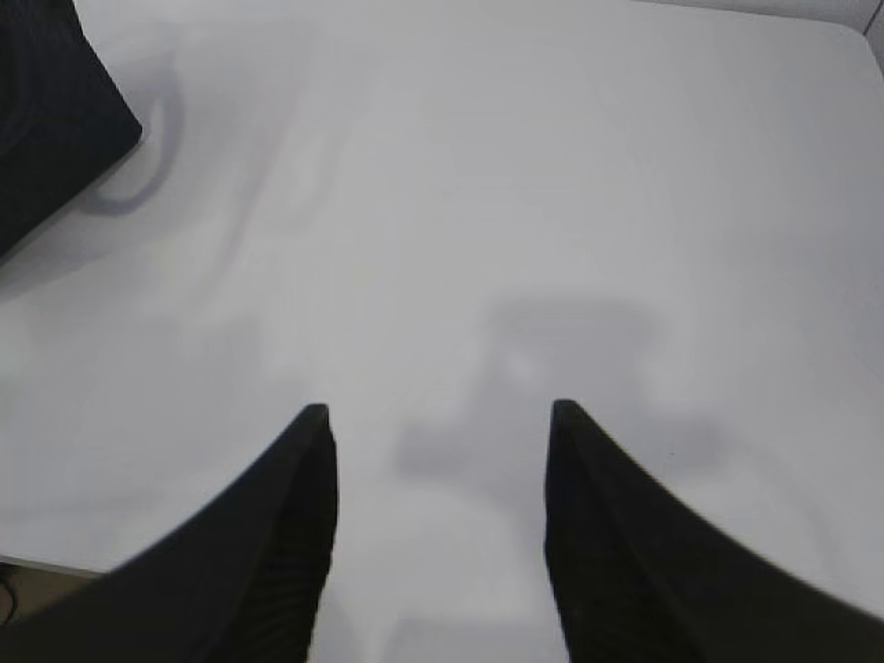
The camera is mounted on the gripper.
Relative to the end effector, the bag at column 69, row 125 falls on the left.
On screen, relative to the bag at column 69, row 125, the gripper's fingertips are lower.
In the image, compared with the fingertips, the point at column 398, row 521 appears lower.
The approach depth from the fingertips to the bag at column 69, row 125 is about 0.37 meters.
